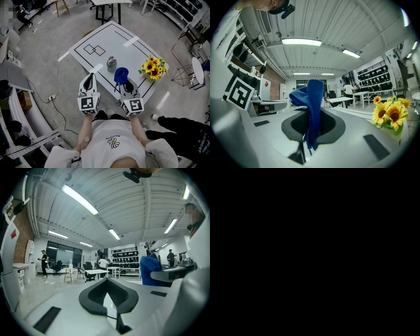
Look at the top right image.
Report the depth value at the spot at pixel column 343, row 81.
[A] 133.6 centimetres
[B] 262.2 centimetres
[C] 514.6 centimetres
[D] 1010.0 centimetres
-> [C] 514.6 centimetres
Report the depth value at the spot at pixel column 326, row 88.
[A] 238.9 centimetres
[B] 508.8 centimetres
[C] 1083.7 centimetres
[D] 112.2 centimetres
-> [B] 508.8 centimetres
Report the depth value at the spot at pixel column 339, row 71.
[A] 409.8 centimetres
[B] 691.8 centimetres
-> [A] 409.8 centimetres
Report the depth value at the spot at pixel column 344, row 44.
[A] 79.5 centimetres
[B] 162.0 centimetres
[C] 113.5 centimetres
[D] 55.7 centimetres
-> [B] 162.0 centimetres
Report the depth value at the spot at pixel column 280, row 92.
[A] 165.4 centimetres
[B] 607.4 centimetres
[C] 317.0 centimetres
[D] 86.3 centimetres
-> [C] 317.0 centimetres
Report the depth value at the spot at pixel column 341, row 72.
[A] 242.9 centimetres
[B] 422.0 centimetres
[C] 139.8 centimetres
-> [B] 422.0 centimetres
